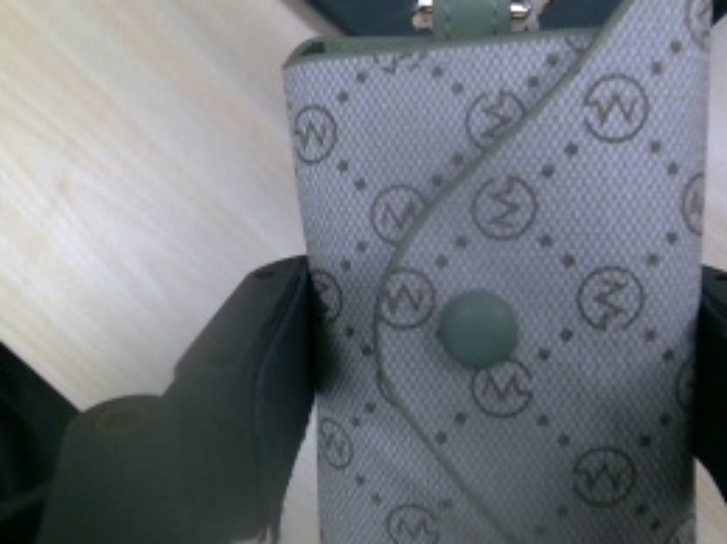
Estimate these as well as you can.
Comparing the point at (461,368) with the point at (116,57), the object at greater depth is the point at (116,57).
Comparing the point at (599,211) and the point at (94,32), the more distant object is the point at (94,32).
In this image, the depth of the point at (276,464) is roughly 8 centimeters.
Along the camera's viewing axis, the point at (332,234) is 8 centimeters out.
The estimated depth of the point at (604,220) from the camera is 7 centimeters.
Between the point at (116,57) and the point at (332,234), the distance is 17 centimeters.
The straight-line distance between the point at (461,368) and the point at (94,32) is 20 centimeters.
